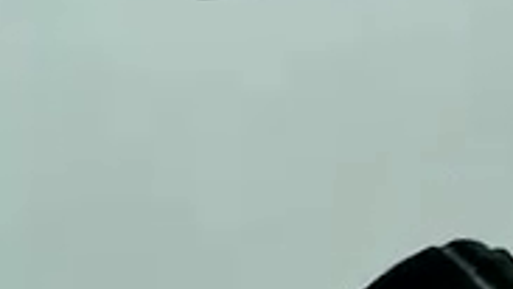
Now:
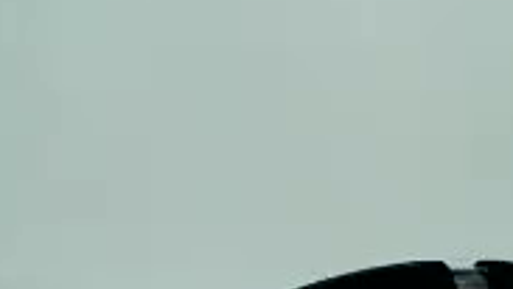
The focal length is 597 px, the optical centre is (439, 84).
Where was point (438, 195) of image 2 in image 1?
[386, 239]
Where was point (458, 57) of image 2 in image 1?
[359, 145]
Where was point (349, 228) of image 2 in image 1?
[342, 277]
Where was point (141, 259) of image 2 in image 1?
out of view
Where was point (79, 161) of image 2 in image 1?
out of view
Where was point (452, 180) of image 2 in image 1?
[391, 228]
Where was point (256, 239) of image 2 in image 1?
out of view
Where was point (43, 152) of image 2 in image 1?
out of view
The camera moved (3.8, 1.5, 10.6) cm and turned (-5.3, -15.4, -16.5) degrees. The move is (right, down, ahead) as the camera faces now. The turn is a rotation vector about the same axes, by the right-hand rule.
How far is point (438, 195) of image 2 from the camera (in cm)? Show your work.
In image 1: (386, 239)
Lens distortion: small
Without the rotation = (386, 239) rotated by (5.3, 15.4, 16.5) degrees = (511, 184)
Disparity in x = 511 − 438 = 73 px
Pixels from centre = 511 − 439 = 72 px
Depth = (focal length × move right − pixels from centre × move ahead) / disparity = (597 × 3.8 − 72 × 10.6) / 73 = (2268.6 − 763.2) / 73 = 1505.4 / 73 = 20.6 cm
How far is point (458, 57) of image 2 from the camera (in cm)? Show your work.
In image 1: (359, 145)
Lens distortion: small
Without the rotation = (359, 145) rotated by (5.3, 15.4, 16.5) degrees = (512, 88)
Disparity in x = 512 − 458 = 54 px
Pixels from centre = 512 − 439 = 73 px
Depth = (focal length × move right − pixels from centre × move ahead) / disparity = (597 × 3.8 − 73 × 10.6) / 54 = (2268.6 − 773.8) / 54 = 1494.8 / 54 = 27.7 cm
